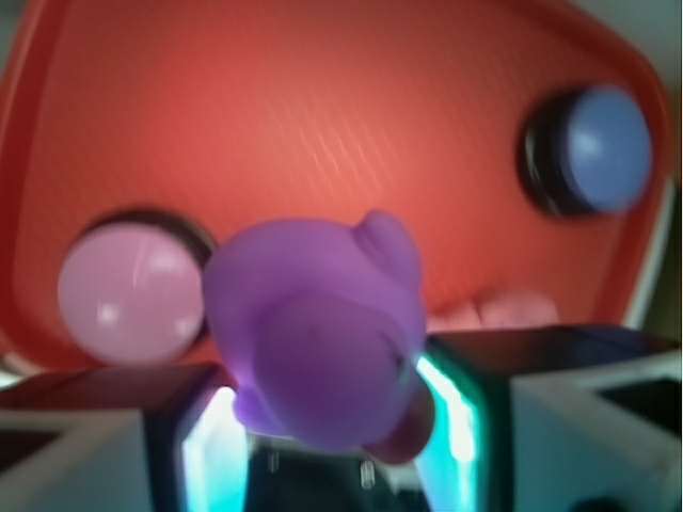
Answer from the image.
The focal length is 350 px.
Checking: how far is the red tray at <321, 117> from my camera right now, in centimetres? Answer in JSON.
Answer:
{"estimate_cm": 19.6}
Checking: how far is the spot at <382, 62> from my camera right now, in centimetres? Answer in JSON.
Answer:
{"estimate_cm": 19.6}
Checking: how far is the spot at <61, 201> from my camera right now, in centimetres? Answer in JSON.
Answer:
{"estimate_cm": 18.2}
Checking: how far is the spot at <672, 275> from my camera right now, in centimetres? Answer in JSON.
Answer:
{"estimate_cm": 26.0}
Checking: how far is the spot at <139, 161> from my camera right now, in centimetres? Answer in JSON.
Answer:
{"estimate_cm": 18.5}
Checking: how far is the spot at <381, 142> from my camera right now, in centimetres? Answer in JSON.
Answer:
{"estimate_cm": 20.3}
